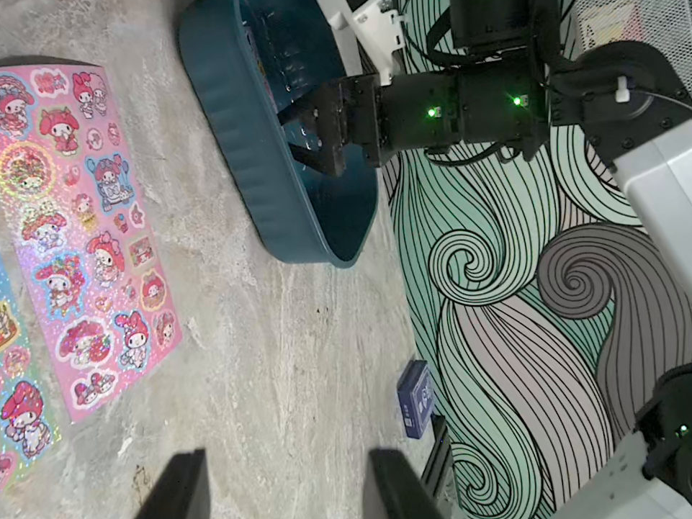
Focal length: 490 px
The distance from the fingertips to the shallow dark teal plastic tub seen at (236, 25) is 288 mm.
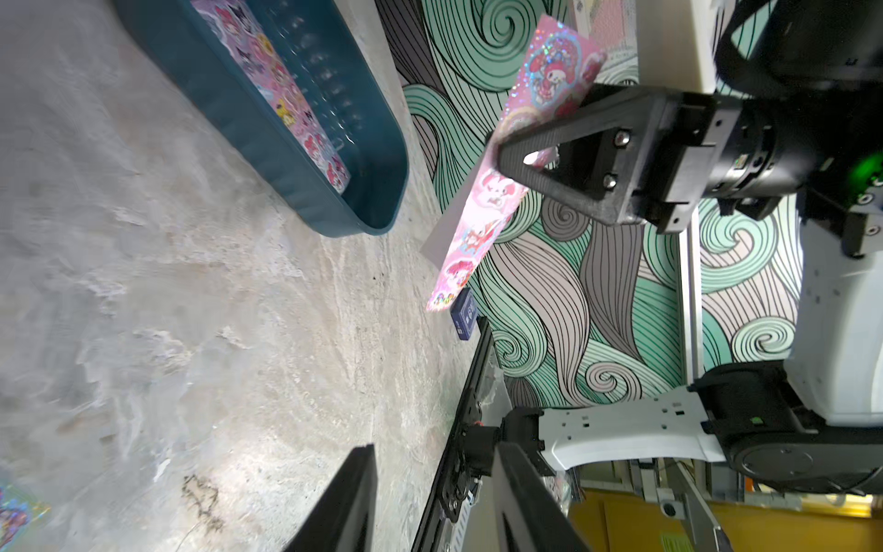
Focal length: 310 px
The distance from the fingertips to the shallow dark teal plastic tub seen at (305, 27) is 365 mm.
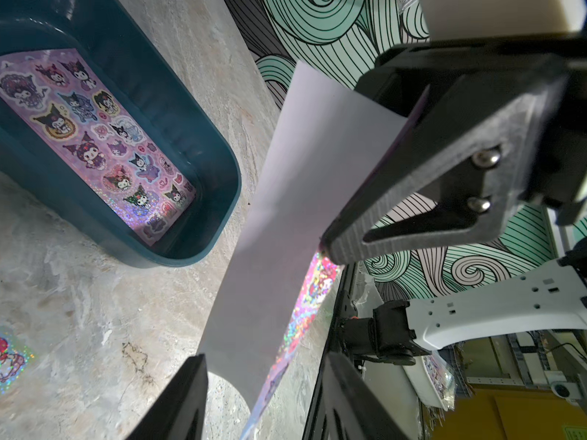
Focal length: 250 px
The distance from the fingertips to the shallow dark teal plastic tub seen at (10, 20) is 319 mm.
